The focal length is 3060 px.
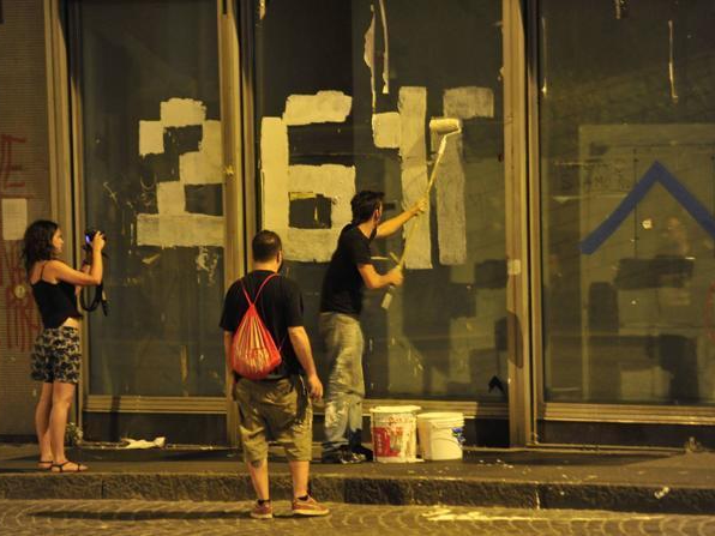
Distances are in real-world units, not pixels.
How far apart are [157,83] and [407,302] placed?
2549 millimetres

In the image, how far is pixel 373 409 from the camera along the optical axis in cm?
2039

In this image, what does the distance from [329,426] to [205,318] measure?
2633 mm

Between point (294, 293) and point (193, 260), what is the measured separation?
5072mm

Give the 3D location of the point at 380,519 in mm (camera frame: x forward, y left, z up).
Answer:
(17750, -136, -1462)

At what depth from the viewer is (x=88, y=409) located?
2254cm

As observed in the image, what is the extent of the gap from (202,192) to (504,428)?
9.82ft

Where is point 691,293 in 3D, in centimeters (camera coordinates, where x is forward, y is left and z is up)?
(2035, -222, -17)

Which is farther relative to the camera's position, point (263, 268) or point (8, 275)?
point (8, 275)

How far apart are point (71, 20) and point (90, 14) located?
164 millimetres

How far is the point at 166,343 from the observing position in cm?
2253

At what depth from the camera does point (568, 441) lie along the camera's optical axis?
20.7 metres

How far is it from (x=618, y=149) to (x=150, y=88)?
3802 millimetres

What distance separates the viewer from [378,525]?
685 inches

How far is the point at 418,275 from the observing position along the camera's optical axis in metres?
21.6

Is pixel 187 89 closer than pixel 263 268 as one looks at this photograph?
No

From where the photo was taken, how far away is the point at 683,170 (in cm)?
2035

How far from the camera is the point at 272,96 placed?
22.0 m

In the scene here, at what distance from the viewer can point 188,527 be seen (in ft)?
57.8

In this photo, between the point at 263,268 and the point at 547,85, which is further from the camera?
the point at 547,85

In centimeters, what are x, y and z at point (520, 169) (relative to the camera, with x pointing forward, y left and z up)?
(2066, -110, 66)
